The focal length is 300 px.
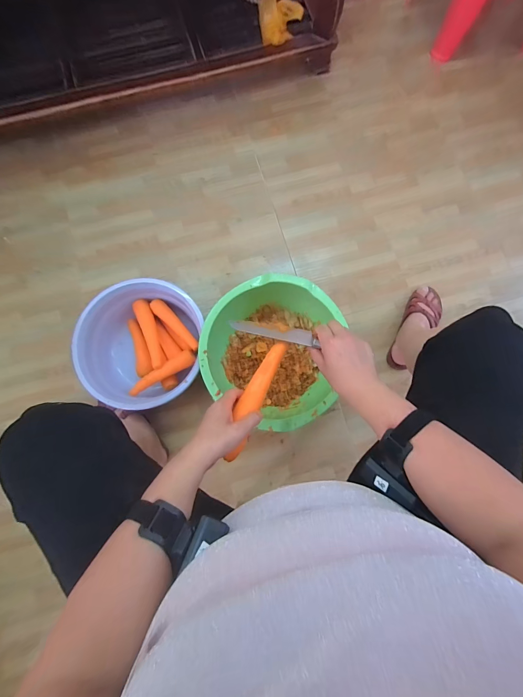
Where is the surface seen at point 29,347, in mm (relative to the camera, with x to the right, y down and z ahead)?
(-558, -2, 725)

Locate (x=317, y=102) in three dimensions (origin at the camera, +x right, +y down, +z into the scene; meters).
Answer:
(0.178, -0.784, 0.960)

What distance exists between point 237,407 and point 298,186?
75.4 cm

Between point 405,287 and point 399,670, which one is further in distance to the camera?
point 405,287

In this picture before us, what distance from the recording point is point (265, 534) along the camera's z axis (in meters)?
0.263

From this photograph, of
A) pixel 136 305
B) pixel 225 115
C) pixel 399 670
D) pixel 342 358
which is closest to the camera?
pixel 399 670

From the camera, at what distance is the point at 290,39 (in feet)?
3.001

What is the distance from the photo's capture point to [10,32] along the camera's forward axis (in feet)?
3.095

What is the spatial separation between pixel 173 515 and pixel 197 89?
1.134 meters

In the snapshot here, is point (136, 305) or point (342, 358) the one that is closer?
point (342, 358)

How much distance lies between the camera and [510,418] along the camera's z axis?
381 mm

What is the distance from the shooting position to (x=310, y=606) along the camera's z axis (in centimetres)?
18.0

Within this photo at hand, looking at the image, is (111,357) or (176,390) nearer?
(176,390)

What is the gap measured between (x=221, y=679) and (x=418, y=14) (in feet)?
5.667

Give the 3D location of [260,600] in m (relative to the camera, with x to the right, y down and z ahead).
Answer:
(-0.001, 0.159, 0.191)

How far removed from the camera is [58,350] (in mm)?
768

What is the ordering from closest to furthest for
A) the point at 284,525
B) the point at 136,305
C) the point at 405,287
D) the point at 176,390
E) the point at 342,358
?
the point at 284,525 → the point at 342,358 → the point at 176,390 → the point at 136,305 → the point at 405,287

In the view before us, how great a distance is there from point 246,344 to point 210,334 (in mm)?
128

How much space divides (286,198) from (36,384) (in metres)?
0.851

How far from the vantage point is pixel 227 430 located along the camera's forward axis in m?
0.377

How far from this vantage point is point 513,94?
99.8 centimetres

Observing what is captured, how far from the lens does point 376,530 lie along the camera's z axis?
0.817 feet

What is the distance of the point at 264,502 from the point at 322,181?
0.899 meters
